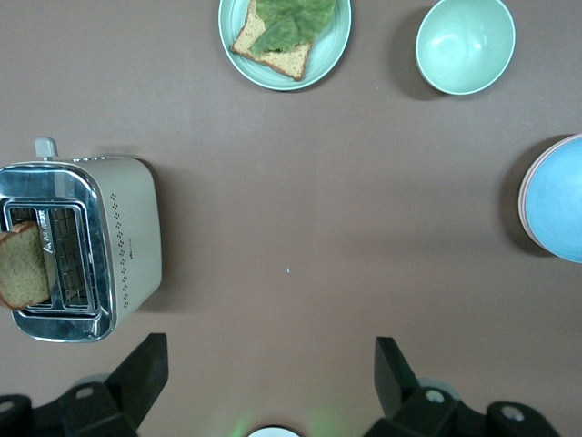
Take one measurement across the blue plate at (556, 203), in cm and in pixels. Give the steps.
Actual size ≈ 16.6 cm
Edge pixels: (549, 147), (549, 252)
Size in pixels = 252 - 147 = 105 px
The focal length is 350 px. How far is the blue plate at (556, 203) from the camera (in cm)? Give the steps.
Depth = focal length × actual size / size in pixels = 350 × 16.6 / 105 = 55.3 cm
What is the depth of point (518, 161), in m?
0.568
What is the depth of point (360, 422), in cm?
69.4
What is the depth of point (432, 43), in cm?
52.2
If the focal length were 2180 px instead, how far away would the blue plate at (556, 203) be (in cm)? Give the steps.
Depth = focal length × actual size / size in pixels = 2180 × 16.6 / 105 = 344.6 cm
